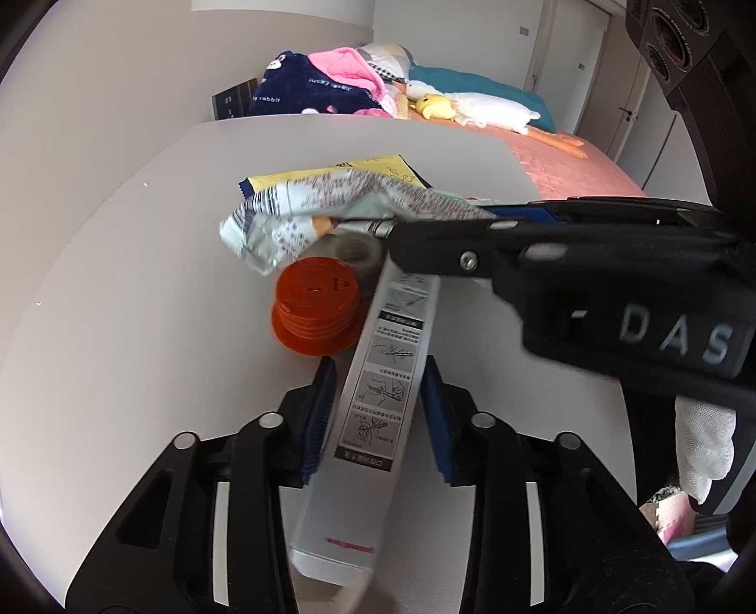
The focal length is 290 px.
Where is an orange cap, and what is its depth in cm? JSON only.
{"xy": [319, 314], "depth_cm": 11.1}
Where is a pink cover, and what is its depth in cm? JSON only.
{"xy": [342, 64], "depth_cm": 43.6}
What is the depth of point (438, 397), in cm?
8.9
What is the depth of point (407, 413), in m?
0.095
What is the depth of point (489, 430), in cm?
7.1
